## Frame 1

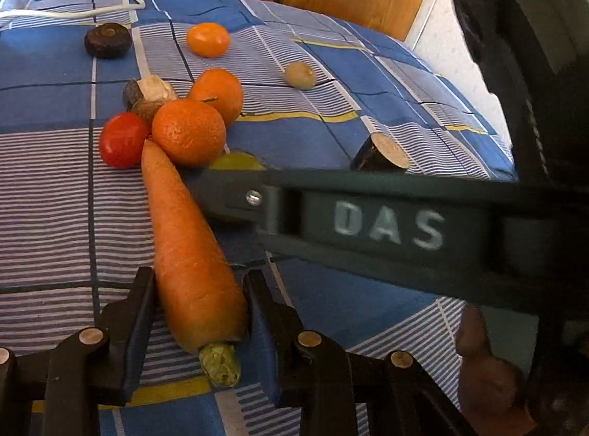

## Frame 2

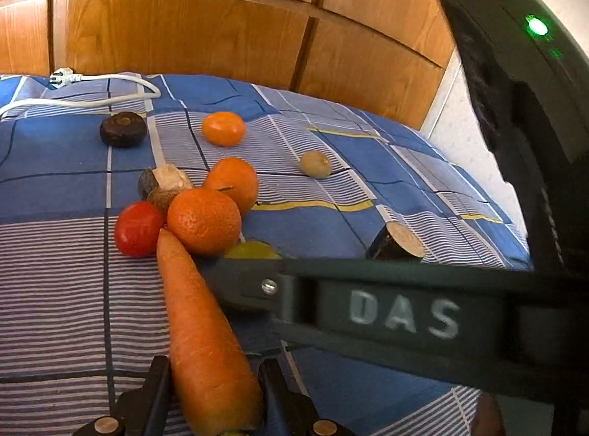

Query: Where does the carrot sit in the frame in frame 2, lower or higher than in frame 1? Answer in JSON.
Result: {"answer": "lower"}
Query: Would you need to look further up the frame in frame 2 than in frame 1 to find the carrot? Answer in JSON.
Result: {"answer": "no"}
